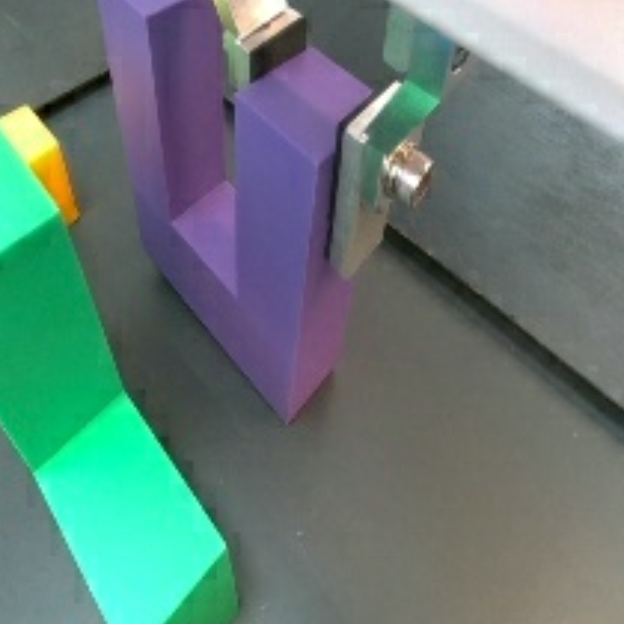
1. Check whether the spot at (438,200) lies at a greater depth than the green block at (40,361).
Yes
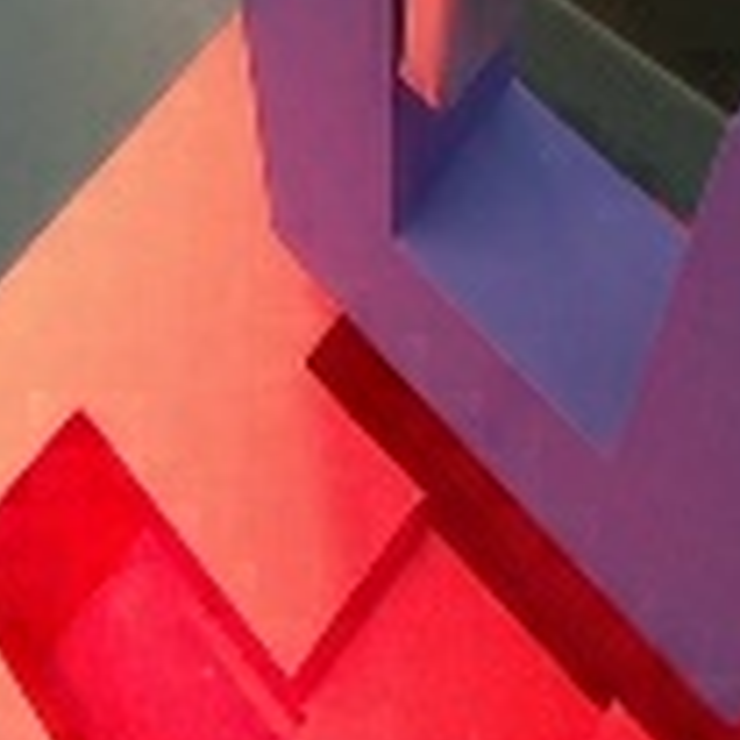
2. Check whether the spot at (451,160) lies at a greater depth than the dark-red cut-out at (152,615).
No
